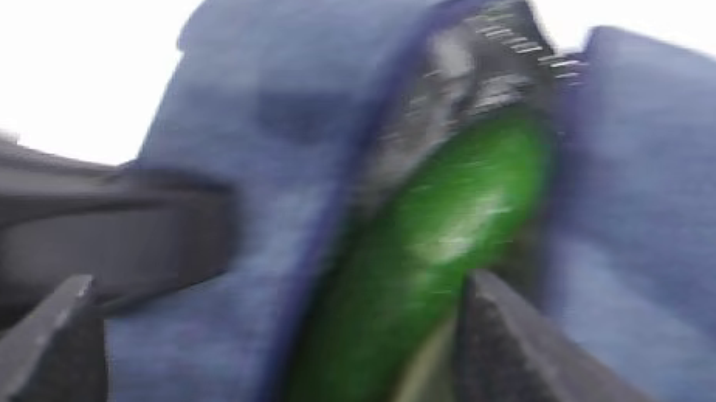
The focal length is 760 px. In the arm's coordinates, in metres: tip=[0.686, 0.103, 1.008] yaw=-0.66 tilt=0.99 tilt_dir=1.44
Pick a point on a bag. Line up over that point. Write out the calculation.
Bag: at (208, 287)
Where the gripper would land: (395, 353)
Error right in the image ≈ -0.039 m
Error up in the image ≈ 0.016 m
Image right, in the arm's axes = (cos(yaw), sin(yaw)) = (cos(-0.66), sin(-0.66)) = (0.790, -0.613)
Image up, in the arm's axes = (-sin(yaw), cos(yaw)) = (0.613, 0.790)
Move = error right × image right + error up × image up = -0.039 × (0.790, -0.613) + 0.016 × (0.613, 0.790) = (-0.021, 0.037) m
Target = tip + move = (0.686, 0.103) + (-0.021, 0.037) = (0.665, 0.140) m
Length of the move = √((-0.021)² + 0.037²) = 0.043 m
Lined up to begin with (within 0.02 m)? 0.043 ≥ 0.02, so no
